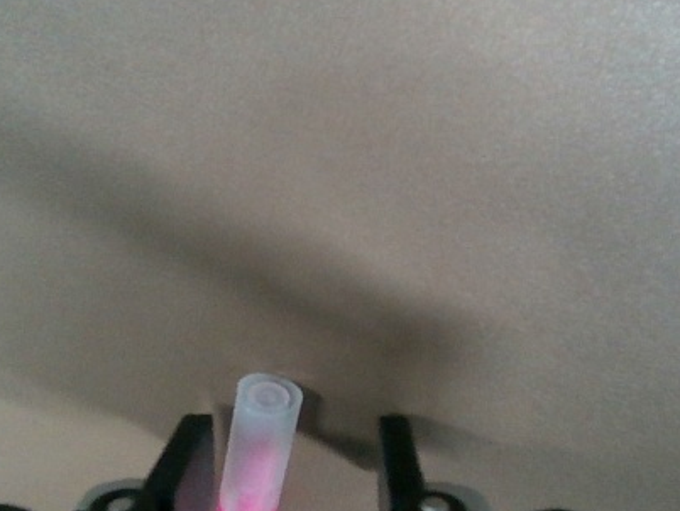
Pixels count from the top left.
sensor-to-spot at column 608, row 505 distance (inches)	6.1
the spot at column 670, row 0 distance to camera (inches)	4.3
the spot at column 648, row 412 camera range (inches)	5.6
